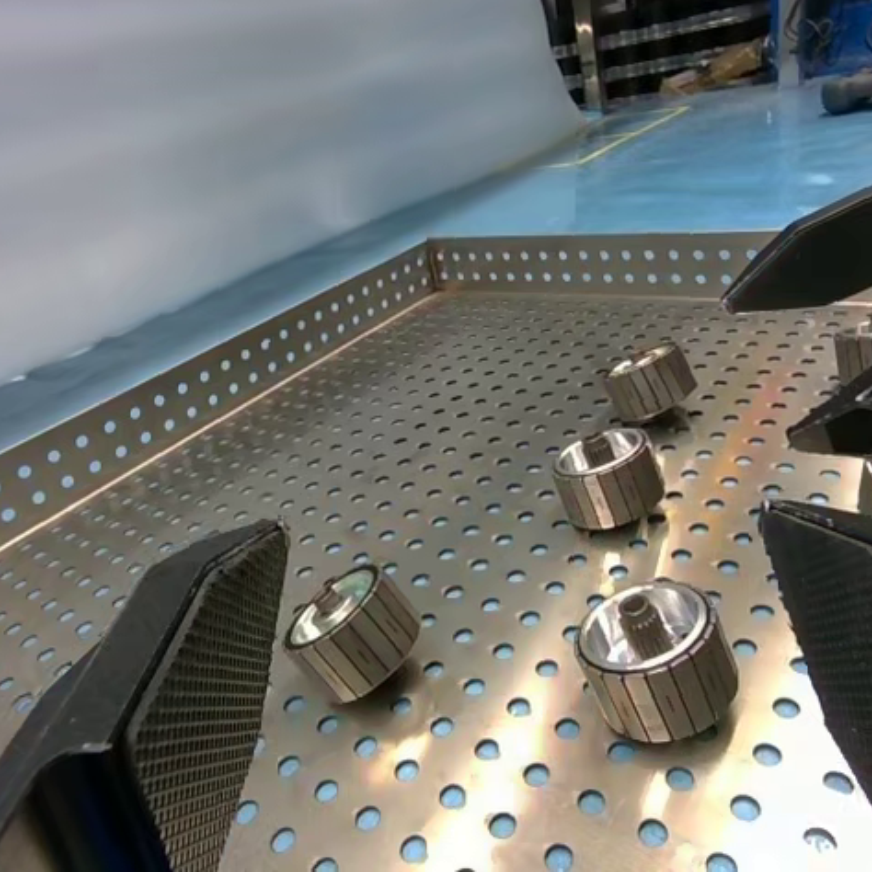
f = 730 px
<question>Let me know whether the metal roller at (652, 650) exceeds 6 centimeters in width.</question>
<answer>No.</answer>
